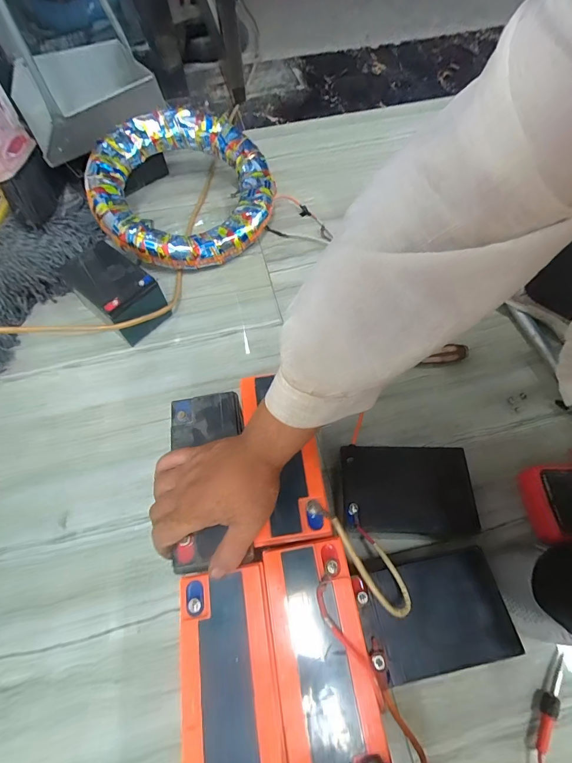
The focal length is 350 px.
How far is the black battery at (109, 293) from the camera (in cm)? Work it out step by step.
Edge pixels: (80, 253), (158, 326)
True size ≈ 20.1 cm
Size in the image = √((158 - 80)² + (326 - 253)²) = 107 px
Depth = focal length · true size / size in the image = 350 · 20.1 / 107 = 65.7 cm
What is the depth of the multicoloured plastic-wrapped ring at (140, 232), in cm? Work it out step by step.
Edge pixels: (85, 190), (276, 190)
True size ≈ 41.5 cm
Size in the image = 276 - 85 = 191 px
Depth = focal length · true size / size in the image = 350 · 41.5 / 191 = 76.0 cm
